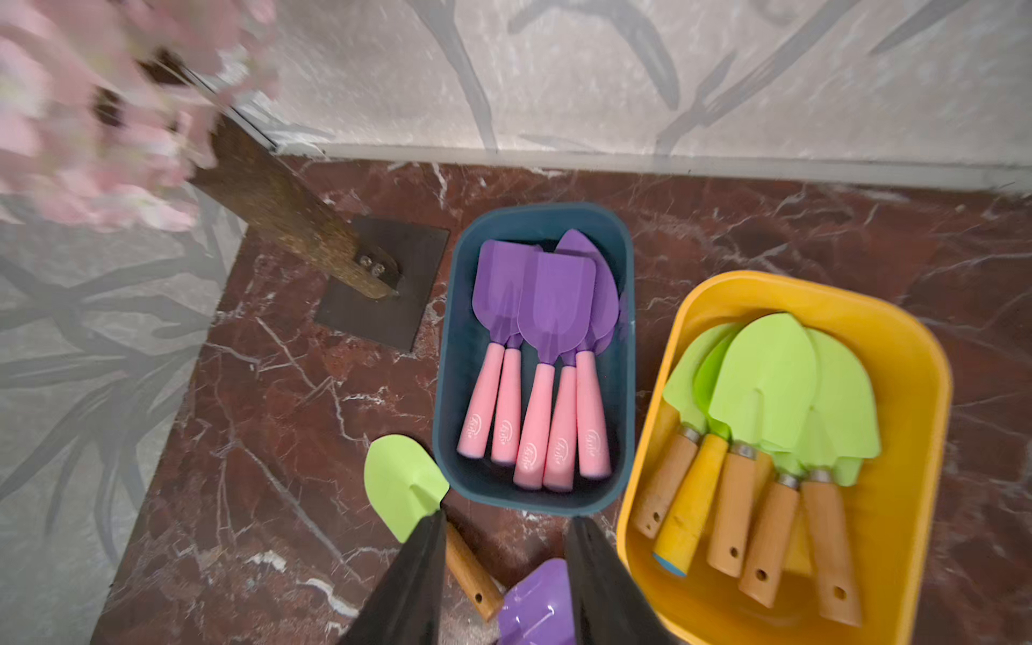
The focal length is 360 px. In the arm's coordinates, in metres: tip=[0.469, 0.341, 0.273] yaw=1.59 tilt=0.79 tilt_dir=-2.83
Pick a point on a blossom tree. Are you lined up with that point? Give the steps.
Blossom tree: pixel (84, 129)
Where the gripper would land, going straight down: (581, 467)
Gap right in the image ≈ -0.168 m
Gap up in the image ≈ 0.132 m
Image right, in the arm's axes = (cos(yaw), sin(yaw)) = (cos(1.59), sin(1.59)) = (-0.019, 1.000)
Image up, in the arm's axes = (-sin(yaw), cos(yaw)) = (-1.000, -0.019)
Move = gap right × image right + gap up × image up = -0.168 × (-0.019, 1.000) + 0.132 × (-1.000, -0.019) = (-0.129, -0.171) m
New position = tip + move = (0.469, 0.341) + (-0.129, -0.171) = (0.340, 0.170) m
Distance to move = √((-0.129)² + (-0.171)²) = 0.214 m
Lined up (within 0.02 m)? 0.214 ≥ 0.02, so no
